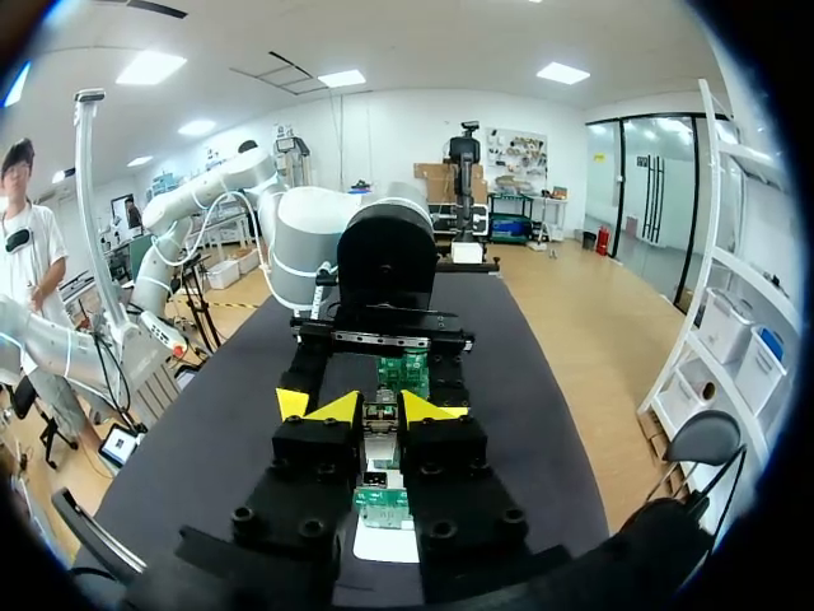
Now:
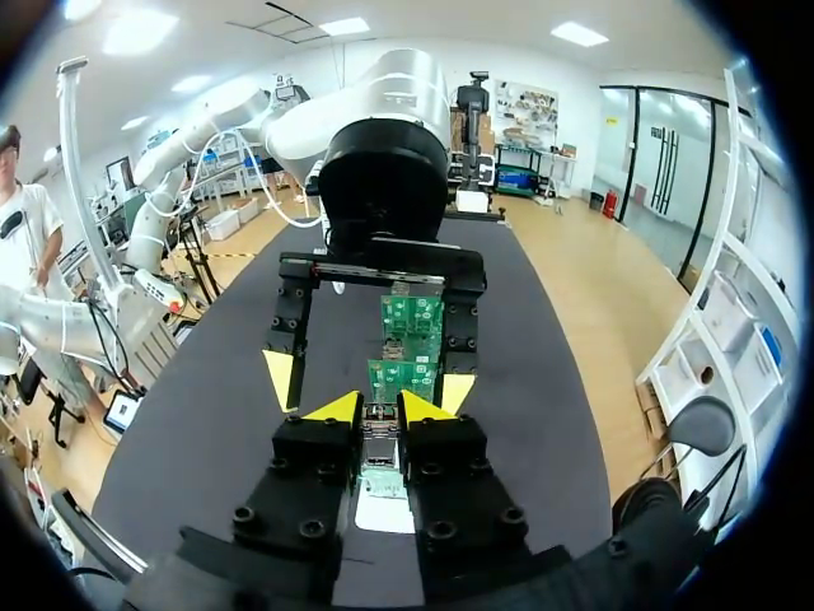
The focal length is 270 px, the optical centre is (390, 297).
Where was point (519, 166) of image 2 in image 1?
[512, 213]
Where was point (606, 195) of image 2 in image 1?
[598, 232]
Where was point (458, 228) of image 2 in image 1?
[451, 281]
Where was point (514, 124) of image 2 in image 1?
[505, 171]
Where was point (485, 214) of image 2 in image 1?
[479, 264]
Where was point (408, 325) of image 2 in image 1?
[401, 374]
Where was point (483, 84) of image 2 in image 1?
[474, 134]
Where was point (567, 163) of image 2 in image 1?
[559, 205]
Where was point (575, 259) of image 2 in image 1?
[570, 300]
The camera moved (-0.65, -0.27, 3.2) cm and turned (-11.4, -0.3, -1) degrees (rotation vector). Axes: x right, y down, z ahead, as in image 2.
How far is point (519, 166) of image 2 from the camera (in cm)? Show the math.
Same point in image 1: (512, 213)
Lens distortion: too large to triangulate
Estimated depth ≈ 345.1 cm
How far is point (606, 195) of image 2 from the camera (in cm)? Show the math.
Same point in image 1: (598, 232)
Lens distortion: too large to triangulate
Estimated depth ≈ 305.4 cm
